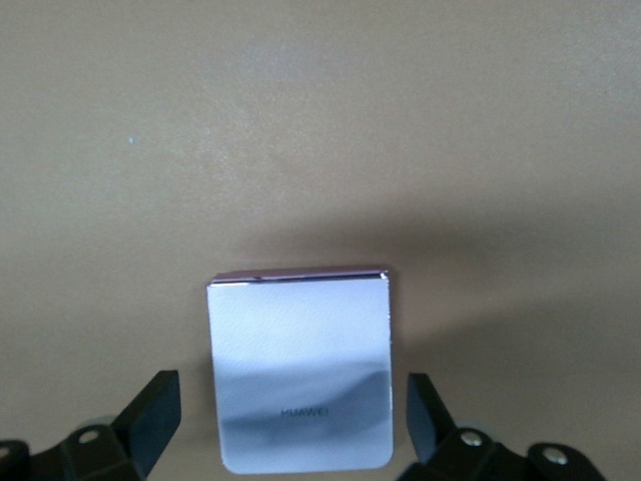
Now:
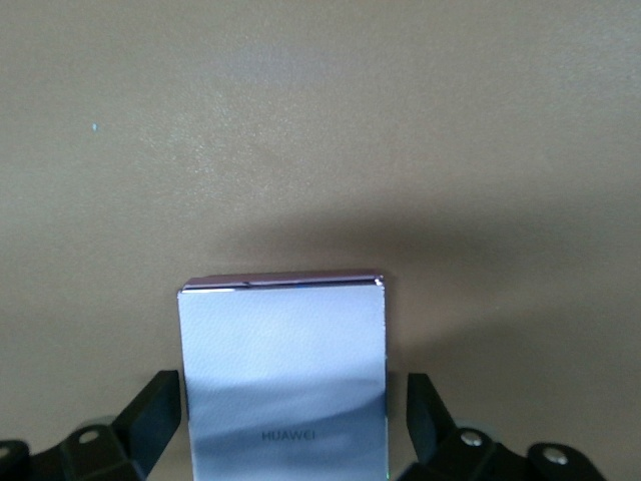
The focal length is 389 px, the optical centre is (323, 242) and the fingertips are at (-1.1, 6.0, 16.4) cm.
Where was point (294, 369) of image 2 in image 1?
[310, 353]
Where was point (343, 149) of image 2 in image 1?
[351, 158]
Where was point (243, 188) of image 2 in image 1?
[263, 194]
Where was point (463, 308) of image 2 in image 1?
[460, 300]
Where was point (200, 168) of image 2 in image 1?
[225, 176]
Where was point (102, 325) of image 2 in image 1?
[137, 316]
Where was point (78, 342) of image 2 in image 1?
[116, 331]
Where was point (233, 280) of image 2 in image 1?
[255, 275]
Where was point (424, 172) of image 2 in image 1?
[424, 178]
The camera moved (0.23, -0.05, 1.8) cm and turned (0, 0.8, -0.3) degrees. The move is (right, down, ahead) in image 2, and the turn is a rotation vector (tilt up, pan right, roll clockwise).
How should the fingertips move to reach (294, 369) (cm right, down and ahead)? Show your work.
Same point in image 1: (310, 353)
Lens distortion: small
With the camera's turn undone = (310, 353) rotated by (0, -0.8, 0.3) degrees = (304, 353)
Disparity in y = 353 − 369 = -16 px
Pixels from centre = 353 − 242 = 111 px
Depth = (focal length × move down − pixels from centre × move ahead) ÷ disparity = (389 × (-0.05) − 111 × 1.8) ÷ (-16) = (-19.45 − 199.8) ÷ (-16) = -219.25 ÷ (-16) = 13.7 cm
Right of the camera = (x − centre x) × depth ÷ focal length = (294 − 323) × 13.7 ÷ 389 = -1.0 cm
Down from the camera = (y − centre y) × depth ÷ focal length = (369 − 242) × 13.7 ÷ 389 = 4.5 cm
From the fingertips = (right, down, depth) − fingertips = (-1.0, 4.5, 13.7) − (-1.1, 6.0, 16.4) = (0.1, -1.5, -2.7) cm
Between the fingers? maybe
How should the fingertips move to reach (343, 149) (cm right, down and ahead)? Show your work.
Same point in image 1: (351, 158)
Lens distortion: small
With the camera's turn undone = (351, 158) rotated by (0, -0.8, 0.3) degrees = (346, 158)
Disparity in y = 158 − 149 = 9 px, too small to triangulate
Depth ≈ 14.4 cm
Right of the camera = (x − centre x) × depth ÷ focal length = (343 − 323) × 14.4 ÷ 389 = 0.7 cm
Down from the camera = (y − centre y) × depth ÷ focal length = (149 − 242) × 14.4 ÷ 389 = -3.4 cm
From the fingertips = (right, down, depth) − fingertips = (0.7, -3.4, 14.4) − (-1.1, 6.0, 16.4) = (1.8, -9.4, -2.0) cm
Between the fingers? no
